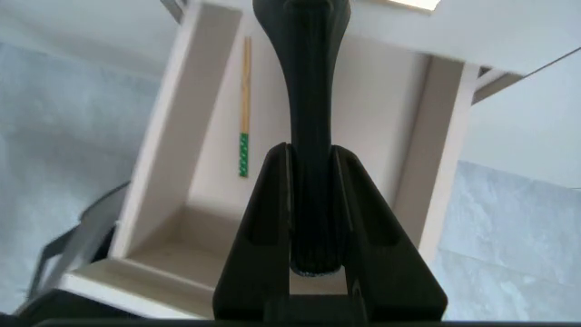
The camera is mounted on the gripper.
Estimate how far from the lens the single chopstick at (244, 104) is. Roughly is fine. 50 cm
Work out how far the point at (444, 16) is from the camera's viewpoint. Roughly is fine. 26 cm
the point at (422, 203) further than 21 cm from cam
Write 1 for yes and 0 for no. 1
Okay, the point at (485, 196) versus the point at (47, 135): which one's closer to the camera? the point at (485, 196)
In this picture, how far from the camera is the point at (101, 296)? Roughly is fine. 32 cm
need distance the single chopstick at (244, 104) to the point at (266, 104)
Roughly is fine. 4 cm
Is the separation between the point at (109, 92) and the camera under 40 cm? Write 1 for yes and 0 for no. 0
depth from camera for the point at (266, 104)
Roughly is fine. 50 cm
